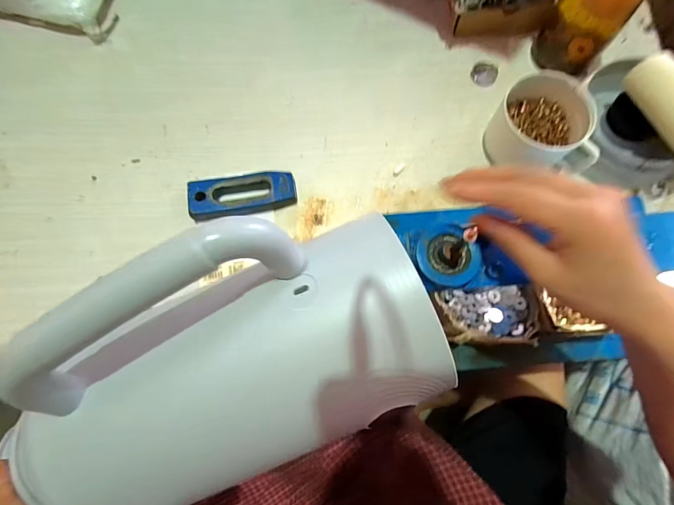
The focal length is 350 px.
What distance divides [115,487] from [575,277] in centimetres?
34.0

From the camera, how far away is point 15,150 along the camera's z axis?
0.52 metres

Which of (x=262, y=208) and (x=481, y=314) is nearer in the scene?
(x=481, y=314)

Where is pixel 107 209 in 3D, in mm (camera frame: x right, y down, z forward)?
(-318, -60, 487)

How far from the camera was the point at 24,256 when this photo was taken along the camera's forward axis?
0.49 m

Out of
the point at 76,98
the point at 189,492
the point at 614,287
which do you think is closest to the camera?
the point at 614,287

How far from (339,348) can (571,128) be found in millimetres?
450

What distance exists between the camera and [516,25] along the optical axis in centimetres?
51.8

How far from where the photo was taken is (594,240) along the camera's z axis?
19.6 cm

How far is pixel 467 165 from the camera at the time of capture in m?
0.49

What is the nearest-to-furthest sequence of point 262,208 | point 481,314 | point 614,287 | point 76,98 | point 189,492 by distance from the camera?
1. point 614,287
2. point 189,492
3. point 481,314
4. point 262,208
5. point 76,98

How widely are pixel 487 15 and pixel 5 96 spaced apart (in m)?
0.75

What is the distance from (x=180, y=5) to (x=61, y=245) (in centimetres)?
43.1

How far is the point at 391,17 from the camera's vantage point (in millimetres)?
566

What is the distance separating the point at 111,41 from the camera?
1.867 feet

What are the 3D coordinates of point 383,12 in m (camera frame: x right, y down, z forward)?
(0.074, -0.387, 0.566)

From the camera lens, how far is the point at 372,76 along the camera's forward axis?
21.31 inches

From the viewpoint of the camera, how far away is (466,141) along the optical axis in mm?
505

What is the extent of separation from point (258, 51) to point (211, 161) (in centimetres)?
21.4

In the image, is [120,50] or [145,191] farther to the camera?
[120,50]

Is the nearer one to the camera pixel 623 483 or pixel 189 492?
pixel 189 492

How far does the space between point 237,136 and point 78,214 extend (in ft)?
0.80

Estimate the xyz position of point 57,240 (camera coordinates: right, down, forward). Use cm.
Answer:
(-39.0, -1.7, 49.0)
